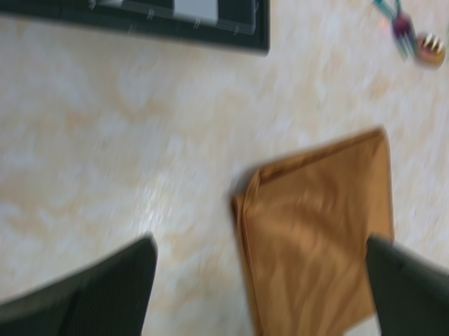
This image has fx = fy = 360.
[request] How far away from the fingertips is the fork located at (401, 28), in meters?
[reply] about 0.424 m
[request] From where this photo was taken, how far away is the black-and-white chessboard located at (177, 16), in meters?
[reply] about 0.243 m
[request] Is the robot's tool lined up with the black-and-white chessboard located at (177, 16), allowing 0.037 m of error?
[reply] no
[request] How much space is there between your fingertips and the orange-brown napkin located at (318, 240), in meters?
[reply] about 0.271 m
